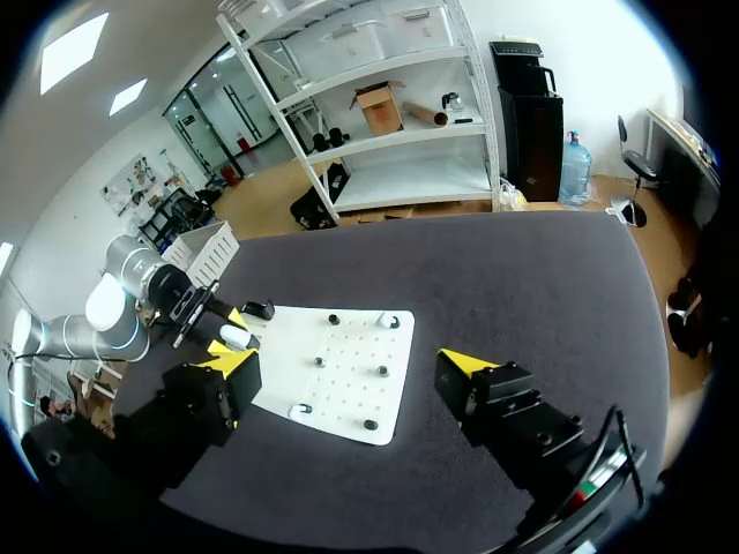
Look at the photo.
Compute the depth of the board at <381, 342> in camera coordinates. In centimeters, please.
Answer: 27.7 cm.
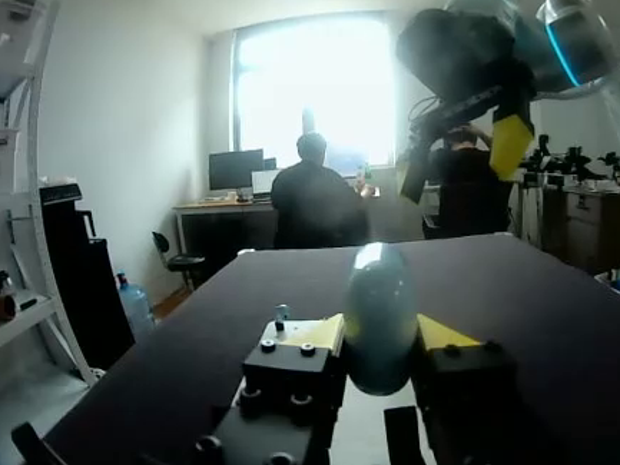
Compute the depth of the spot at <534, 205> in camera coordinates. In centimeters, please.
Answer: 189.7 cm.
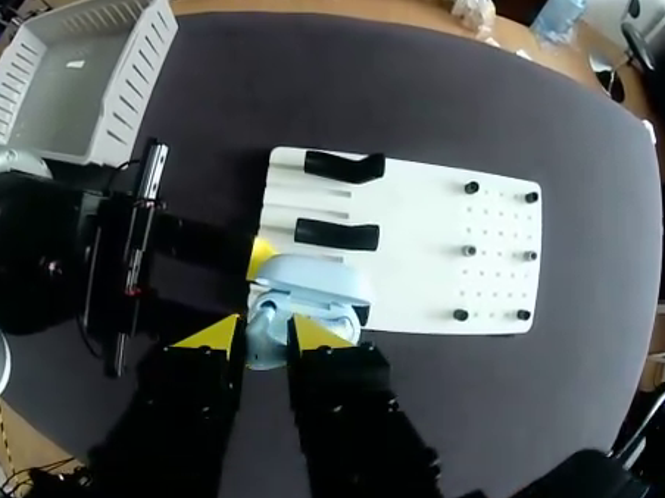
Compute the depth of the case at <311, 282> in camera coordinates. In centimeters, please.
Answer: 11.9 cm.
